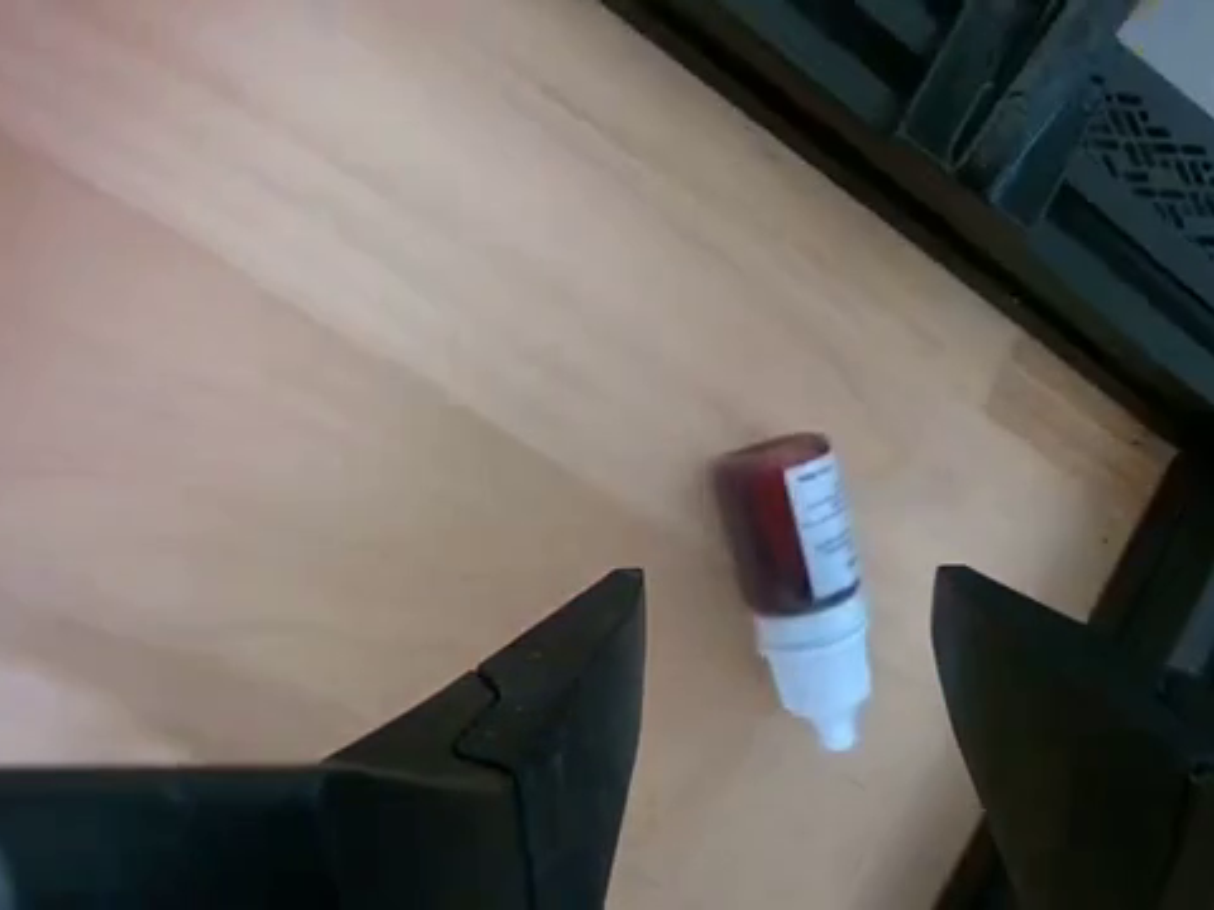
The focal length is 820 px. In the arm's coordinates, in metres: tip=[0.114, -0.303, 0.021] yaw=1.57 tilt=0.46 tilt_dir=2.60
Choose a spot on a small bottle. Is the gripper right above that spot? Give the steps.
Small bottle: pixel (780, 489)
Going straight down, the gripper lands at: (761, 588)
Error right in the image ≈ 0.001 m
Error up in the image ≈ 0.015 m
Image right, in the arm's axes = (cos(yaw), sin(yaw)) = (cos(1.57), sin(1.57)) = (0.001, 1.000)
Image up, in the arm's axes = (-sin(yaw), cos(yaw)) = (-1.000, 0.001)
Move = error right · image right + error up · image up = 0.001 · (0.001, 1.000) + 0.015 · (-1.000, 0.001) = (-0.015, 0.001) m
Goal = tip + move = (0.114, -0.303) + (-0.015, 0.001) = (0.099, -0.302) m
Distance to move = √((-0.015)² + 0.001²) = 0.015 m
Lined up (within 0.02 m)? 0.015 < 0.02, so yes
